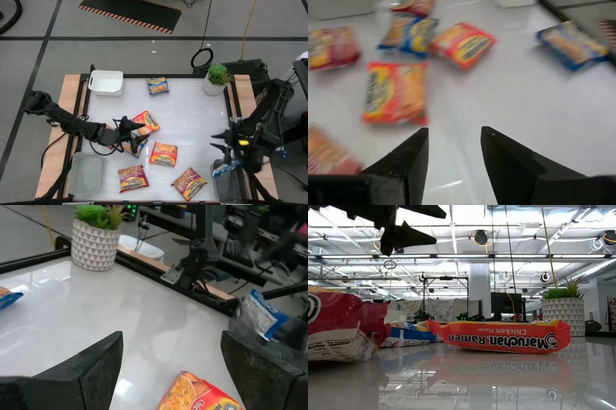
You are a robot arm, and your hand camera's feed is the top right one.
With respect to the fingers, the packets at (396, 94) is located on the left.
To be level with the packets at (396, 94), the gripper must still advance 24 cm.
